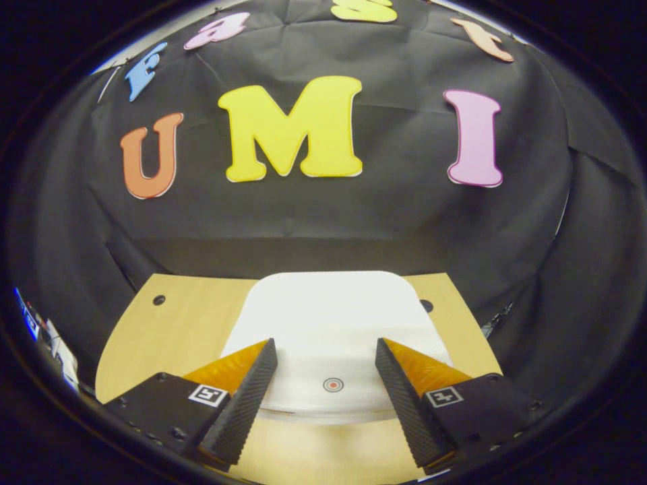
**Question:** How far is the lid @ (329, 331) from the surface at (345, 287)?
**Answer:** 7.0 cm.

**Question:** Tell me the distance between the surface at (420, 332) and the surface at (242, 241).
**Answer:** 55.6 cm.

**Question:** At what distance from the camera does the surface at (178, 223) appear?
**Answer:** 57.5 cm.

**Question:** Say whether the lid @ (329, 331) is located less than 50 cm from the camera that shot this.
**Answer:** Yes.

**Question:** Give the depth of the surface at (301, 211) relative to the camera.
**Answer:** 55.6 cm.

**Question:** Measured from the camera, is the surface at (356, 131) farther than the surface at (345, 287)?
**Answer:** Yes.

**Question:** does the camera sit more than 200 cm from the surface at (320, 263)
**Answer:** No.

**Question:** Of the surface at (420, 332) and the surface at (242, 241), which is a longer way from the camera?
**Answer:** The surface at (242, 241).

